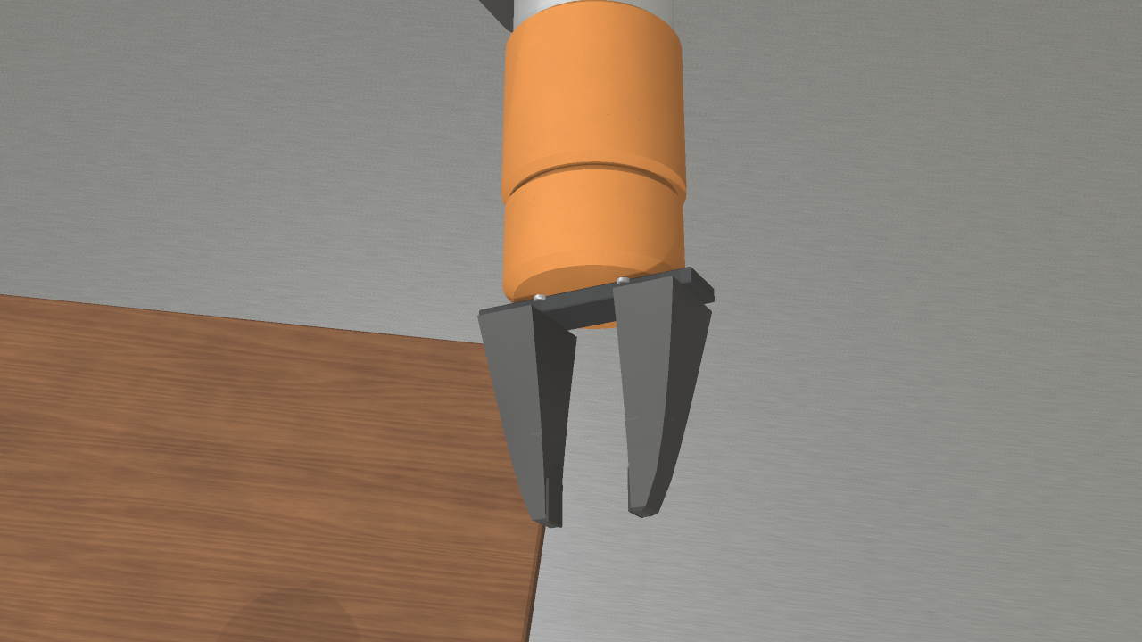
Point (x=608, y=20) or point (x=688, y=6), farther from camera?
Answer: point (x=688, y=6)
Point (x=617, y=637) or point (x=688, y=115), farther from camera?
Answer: point (x=688, y=115)
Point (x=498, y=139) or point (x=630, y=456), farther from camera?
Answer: point (x=498, y=139)
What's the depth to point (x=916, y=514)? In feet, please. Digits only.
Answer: 4.8
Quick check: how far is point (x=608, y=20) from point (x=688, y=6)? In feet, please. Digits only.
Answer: 4.8
